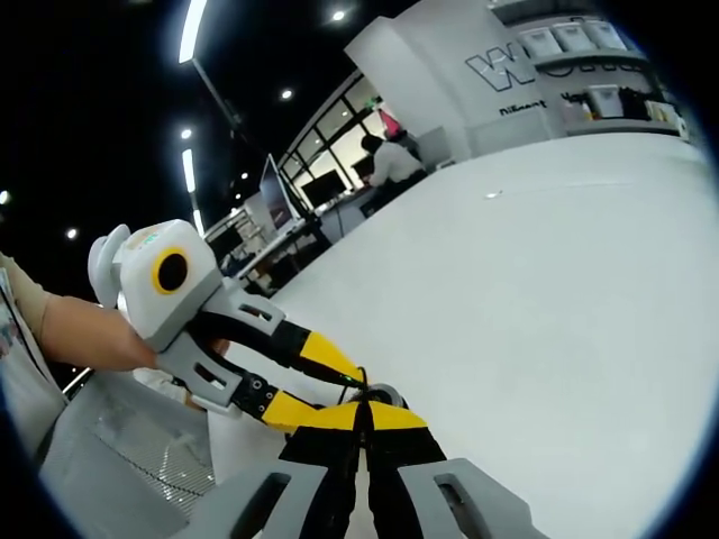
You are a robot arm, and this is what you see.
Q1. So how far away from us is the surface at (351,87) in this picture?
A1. 8.2 feet

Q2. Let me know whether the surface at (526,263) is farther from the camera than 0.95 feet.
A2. no

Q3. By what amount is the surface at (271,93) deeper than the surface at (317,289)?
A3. 5.6 feet

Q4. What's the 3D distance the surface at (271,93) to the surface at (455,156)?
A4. 7.8 feet

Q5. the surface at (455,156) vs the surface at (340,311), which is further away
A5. the surface at (455,156)

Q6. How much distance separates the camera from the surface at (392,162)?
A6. 6.1 feet

